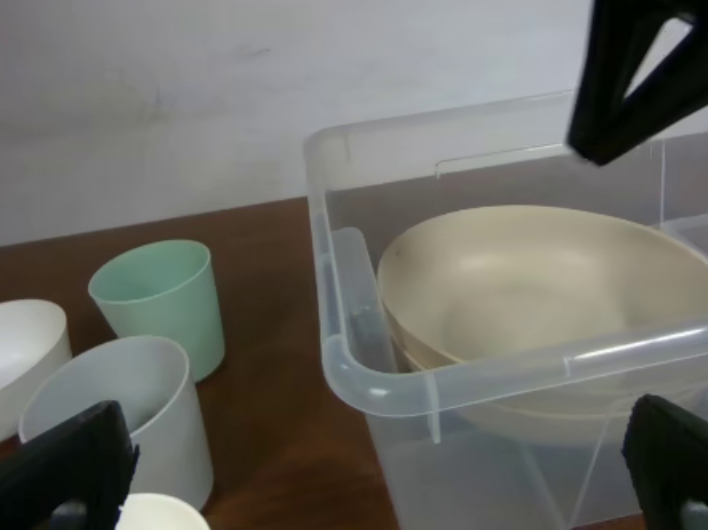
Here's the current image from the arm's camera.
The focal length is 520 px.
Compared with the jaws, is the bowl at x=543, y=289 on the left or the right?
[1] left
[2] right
[2] right
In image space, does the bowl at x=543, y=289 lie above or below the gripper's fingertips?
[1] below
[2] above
[2] above
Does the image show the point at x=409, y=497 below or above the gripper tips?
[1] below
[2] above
[1] below
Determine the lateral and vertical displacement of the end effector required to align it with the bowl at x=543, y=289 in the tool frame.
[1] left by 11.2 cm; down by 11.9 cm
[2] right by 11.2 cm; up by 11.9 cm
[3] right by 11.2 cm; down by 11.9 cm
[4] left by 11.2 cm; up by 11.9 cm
[3] right by 11.2 cm; down by 11.9 cm
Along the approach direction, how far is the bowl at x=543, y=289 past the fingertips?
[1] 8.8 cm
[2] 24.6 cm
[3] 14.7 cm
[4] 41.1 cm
[2] 24.6 cm
